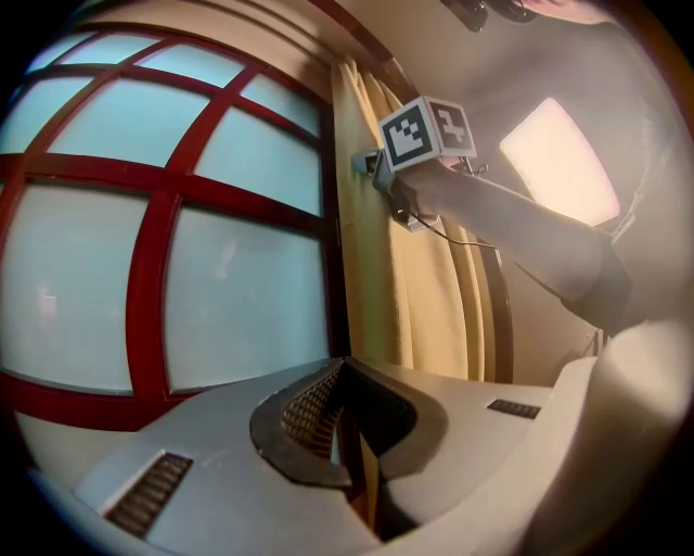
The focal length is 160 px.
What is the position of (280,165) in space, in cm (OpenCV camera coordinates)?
(-12.4, -20.7, 26.5)

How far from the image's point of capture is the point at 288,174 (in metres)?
0.277

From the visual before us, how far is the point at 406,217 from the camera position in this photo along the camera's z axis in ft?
0.736

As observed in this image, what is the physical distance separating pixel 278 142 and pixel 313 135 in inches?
5.68

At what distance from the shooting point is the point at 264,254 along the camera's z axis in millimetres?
216

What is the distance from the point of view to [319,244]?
296mm

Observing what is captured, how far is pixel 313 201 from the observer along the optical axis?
12.19 inches

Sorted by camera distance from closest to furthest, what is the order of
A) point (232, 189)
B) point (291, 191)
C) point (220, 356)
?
1. point (220, 356)
2. point (232, 189)
3. point (291, 191)

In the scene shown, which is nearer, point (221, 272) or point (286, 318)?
point (221, 272)

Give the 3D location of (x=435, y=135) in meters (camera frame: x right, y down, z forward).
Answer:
(0.086, -0.133, 0.116)

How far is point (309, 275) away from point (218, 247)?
141 millimetres

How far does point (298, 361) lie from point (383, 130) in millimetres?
319

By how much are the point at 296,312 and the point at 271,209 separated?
0.546ft

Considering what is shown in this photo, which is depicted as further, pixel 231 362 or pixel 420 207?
pixel 420 207

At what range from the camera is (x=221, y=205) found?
179 millimetres

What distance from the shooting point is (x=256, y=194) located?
0.723 ft

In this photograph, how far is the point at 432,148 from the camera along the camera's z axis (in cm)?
12.5

